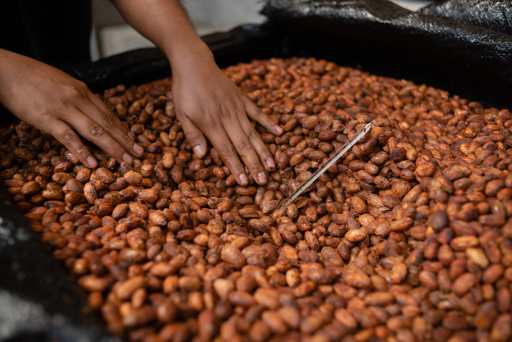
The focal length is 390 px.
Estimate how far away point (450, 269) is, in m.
0.339
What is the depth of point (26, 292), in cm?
29.2
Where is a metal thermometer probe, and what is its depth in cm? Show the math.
Pixel: (327, 163)
Opposite edges: (277, 208), (375, 121)
Size in pixels = √((375 − 277)² + (208 − 121)²) = 131 px
Actual size ≈ 16.0 cm
Depth = focal length × actual size ÷ size in pixels = 390 × 16.0 ÷ 131 = 47.6 cm
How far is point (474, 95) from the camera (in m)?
0.574
